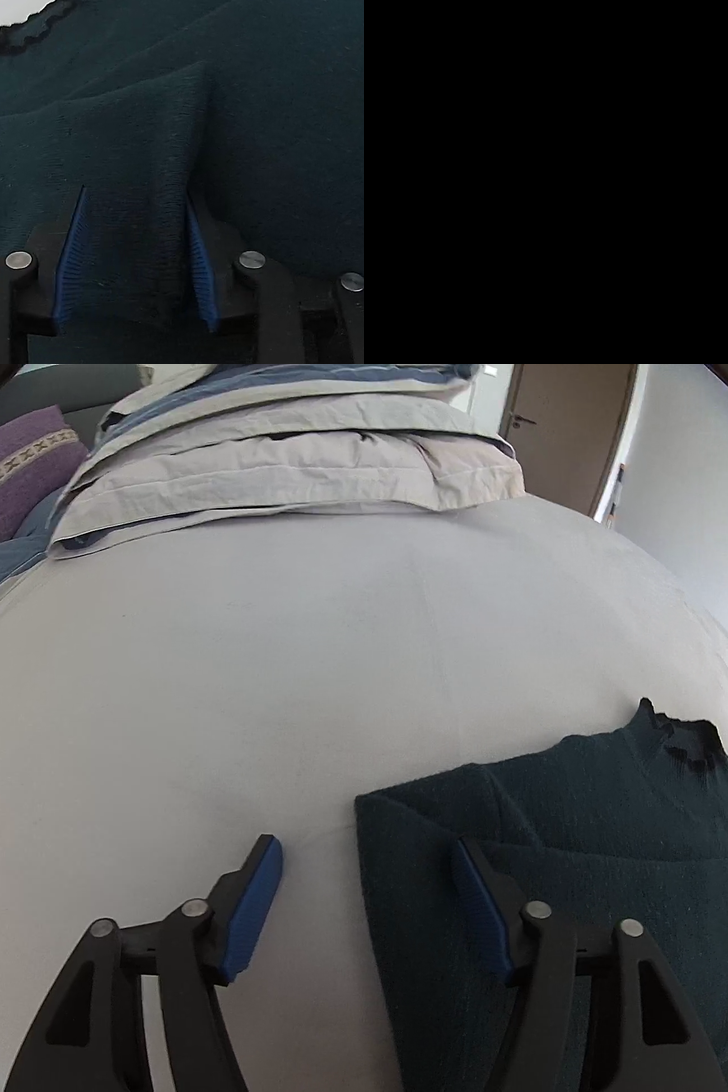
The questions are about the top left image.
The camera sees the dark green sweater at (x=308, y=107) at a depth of 0.118 m.
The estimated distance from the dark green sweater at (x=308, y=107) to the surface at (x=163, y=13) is 0.107 m.
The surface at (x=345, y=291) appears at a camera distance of 0.076 m.
